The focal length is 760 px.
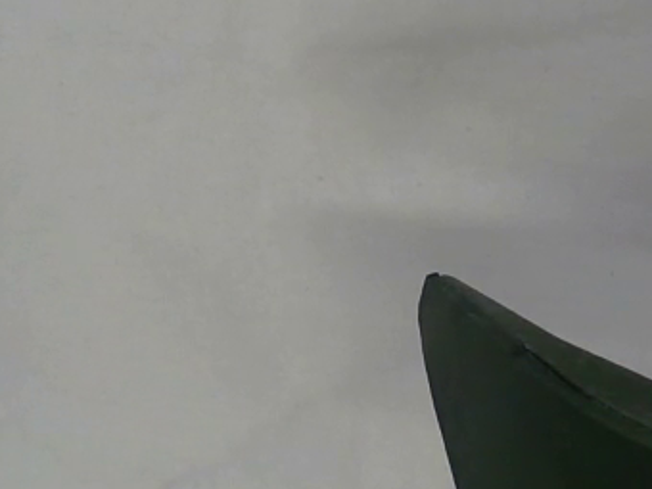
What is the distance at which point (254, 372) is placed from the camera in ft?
0.84

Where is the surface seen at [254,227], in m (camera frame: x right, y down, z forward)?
(-0.023, -0.006, 0.242)

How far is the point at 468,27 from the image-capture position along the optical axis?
206 mm

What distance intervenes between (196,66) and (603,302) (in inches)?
5.37

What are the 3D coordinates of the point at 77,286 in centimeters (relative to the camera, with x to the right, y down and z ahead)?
(-9.1, 1.6, 26.9)

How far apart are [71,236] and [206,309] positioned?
57mm

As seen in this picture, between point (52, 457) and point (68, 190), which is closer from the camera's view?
point (68, 190)

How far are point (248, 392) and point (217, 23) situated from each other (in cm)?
12.3

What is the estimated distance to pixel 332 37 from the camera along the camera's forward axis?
0.712 feet

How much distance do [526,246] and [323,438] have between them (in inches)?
3.67

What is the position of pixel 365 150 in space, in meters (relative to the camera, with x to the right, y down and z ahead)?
(0.011, -0.028, 0.224)

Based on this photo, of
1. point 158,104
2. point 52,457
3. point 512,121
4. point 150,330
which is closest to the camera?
point 512,121

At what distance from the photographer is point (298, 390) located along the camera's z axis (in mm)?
254

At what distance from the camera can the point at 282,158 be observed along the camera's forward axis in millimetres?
232

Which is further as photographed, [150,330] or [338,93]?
[150,330]

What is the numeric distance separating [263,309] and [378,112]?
0.248ft

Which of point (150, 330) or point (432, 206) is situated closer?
point (432, 206)

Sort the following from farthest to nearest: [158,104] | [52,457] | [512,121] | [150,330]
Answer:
[52,457] → [150,330] → [158,104] → [512,121]

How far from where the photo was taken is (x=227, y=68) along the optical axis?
0.23m

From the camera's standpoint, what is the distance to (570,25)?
199 mm

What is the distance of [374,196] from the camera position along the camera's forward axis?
0.23 m

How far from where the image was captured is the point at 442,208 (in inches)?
8.75
